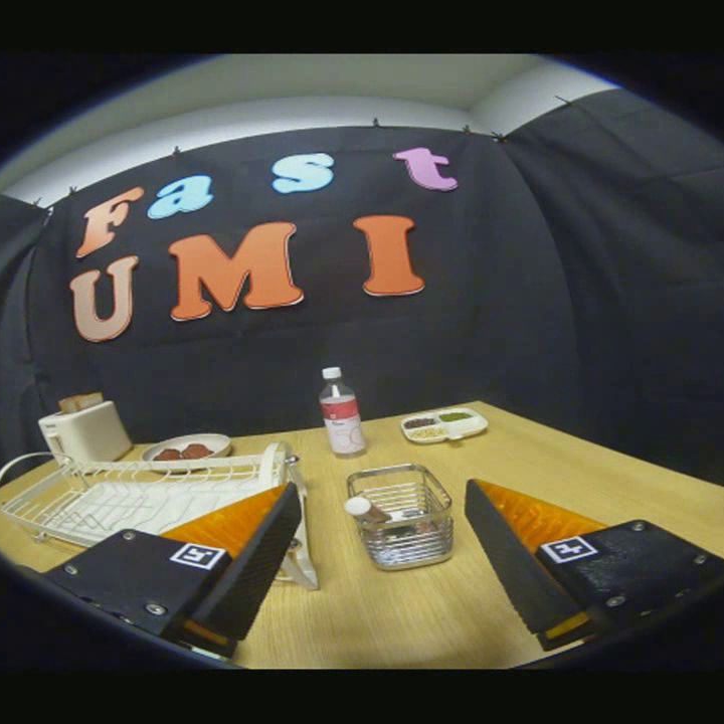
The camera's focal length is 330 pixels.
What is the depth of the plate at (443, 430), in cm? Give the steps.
Real span ≈ 15.7 cm
Opposite edges: (402, 430), (485, 419)
Span in pixels = √((485 − 402)² + (430 − 419)²) = 84 px
Depth = focal length × real span / span in pixels = 330 × 15.7 / 84 = 61.7 cm
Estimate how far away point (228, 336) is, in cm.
75.7
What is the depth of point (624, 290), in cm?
66.1
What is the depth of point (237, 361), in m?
0.764
